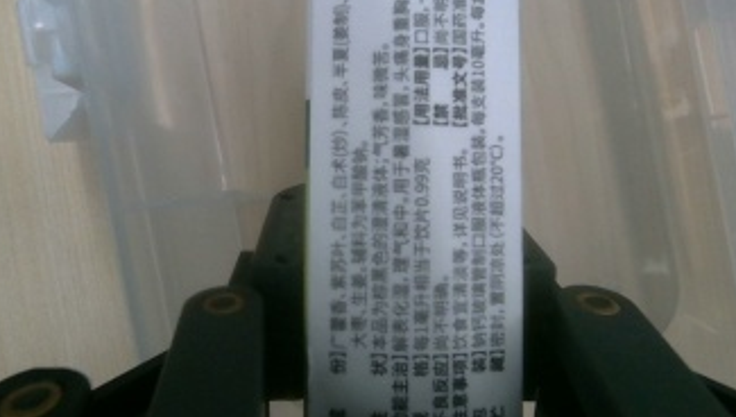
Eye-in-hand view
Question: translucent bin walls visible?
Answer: yes

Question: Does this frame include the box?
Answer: yes

